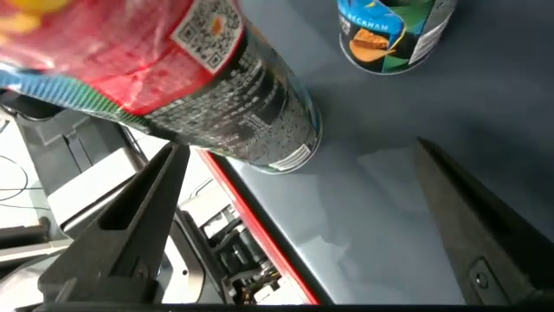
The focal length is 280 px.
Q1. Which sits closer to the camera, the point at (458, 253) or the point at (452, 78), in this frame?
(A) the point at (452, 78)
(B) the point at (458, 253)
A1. (B) the point at (458, 253)

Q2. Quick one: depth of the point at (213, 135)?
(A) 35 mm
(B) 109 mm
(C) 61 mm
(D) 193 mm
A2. (B) 109 mm

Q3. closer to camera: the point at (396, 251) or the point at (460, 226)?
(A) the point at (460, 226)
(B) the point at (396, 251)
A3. (A) the point at (460, 226)

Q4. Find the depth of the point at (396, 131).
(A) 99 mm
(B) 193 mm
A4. (B) 193 mm

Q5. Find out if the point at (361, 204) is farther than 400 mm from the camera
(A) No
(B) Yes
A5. (A) No

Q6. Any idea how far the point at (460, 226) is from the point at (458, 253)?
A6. 9 mm

